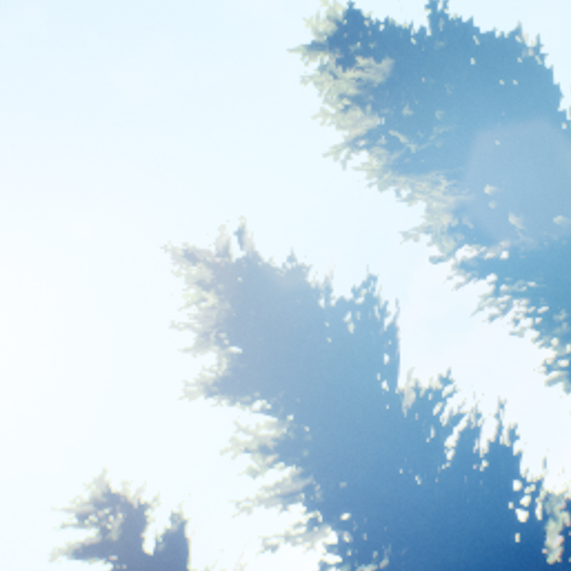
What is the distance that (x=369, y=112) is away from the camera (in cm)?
1155

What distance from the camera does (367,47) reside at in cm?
1186

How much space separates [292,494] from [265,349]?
2.41 m

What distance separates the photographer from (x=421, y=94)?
10.8m

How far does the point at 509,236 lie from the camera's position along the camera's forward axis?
32.4 feet

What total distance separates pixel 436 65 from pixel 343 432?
5921 millimetres

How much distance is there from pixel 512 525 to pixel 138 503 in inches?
306

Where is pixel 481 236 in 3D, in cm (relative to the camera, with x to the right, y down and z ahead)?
(292, -74, 1013)

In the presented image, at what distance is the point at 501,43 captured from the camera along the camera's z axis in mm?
9222

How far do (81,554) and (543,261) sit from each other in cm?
1014

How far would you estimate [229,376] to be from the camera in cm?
1258

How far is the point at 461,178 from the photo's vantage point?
31.8 feet

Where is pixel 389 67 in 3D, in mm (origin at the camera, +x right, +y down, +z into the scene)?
(1649, -3376, 10555)

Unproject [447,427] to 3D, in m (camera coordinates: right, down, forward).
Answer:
(2.87, 2.40, 12.23)

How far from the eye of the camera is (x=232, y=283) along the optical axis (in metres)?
14.1

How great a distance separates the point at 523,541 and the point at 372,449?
263cm

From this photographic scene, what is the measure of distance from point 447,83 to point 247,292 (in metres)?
5.03

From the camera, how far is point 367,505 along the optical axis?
11372 mm
